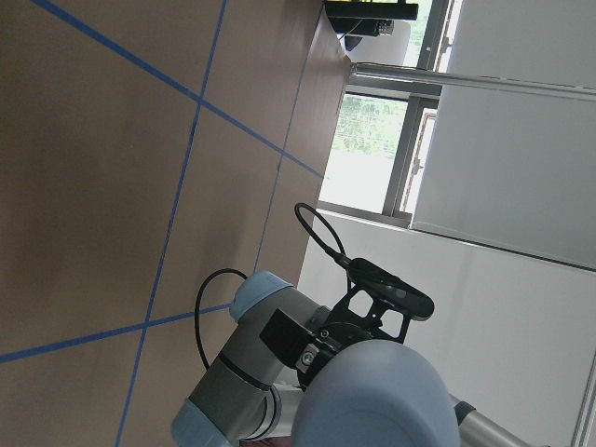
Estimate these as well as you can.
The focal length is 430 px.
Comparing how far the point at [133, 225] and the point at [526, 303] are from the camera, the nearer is the point at [133, 225].
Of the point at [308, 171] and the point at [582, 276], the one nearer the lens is the point at [308, 171].
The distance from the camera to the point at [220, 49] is 0.75 m.
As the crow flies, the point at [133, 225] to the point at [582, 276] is 2.11 m.
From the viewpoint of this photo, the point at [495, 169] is 2.28 m away.
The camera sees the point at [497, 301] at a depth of 2.15 m.
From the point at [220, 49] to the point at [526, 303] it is 1.96 m.
